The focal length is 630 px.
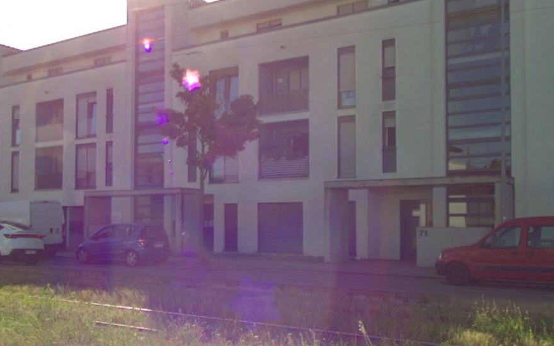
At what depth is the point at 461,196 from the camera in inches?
972

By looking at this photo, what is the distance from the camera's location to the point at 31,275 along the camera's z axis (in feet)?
50.4

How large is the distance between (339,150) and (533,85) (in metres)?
7.29

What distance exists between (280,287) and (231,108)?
10.8 meters

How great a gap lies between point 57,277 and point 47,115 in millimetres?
24334

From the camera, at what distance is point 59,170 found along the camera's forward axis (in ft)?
122

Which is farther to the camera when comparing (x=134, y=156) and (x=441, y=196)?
(x=134, y=156)

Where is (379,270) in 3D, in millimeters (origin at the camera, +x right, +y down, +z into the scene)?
(2996, 2854, 19715)

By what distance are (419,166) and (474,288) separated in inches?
425

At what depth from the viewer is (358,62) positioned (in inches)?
1052

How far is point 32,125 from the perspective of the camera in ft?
119

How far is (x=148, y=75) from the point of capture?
108 ft

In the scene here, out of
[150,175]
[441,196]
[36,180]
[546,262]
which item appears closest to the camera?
[546,262]

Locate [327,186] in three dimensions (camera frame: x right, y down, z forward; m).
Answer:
(2.01, 0.58, 27.04)

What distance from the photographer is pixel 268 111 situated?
94.1ft

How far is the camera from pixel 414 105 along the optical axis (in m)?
25.6

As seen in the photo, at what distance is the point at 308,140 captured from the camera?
3364cm

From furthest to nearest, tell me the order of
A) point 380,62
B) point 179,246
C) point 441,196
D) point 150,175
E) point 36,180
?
point 36,180
point 150,175
point 179,246
point 380,62
point 441,196

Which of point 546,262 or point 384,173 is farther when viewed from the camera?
point 384,173

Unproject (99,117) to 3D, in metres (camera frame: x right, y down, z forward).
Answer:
(-9.66, -2.98, 33.69)

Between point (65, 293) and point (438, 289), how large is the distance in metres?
7.82

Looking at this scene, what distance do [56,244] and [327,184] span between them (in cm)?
1148

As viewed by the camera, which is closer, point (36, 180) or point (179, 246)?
point (179, 246)
